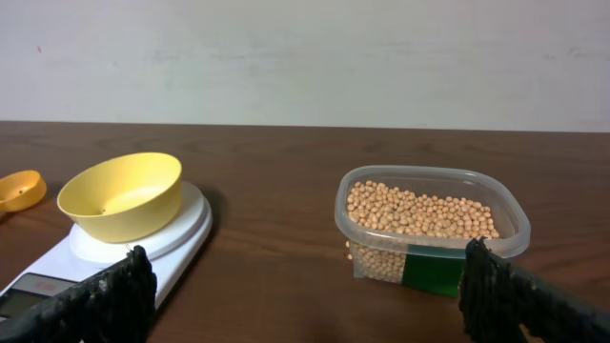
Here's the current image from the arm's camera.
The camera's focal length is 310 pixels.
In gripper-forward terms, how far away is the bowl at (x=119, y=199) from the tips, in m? approximately 0.235 metres
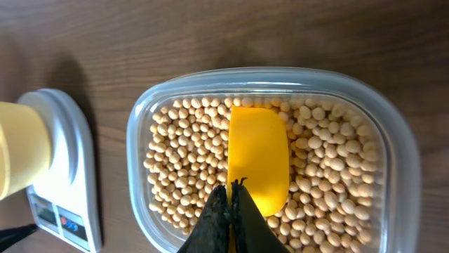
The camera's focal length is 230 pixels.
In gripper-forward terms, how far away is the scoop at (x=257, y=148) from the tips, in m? approximately 0.026 metres
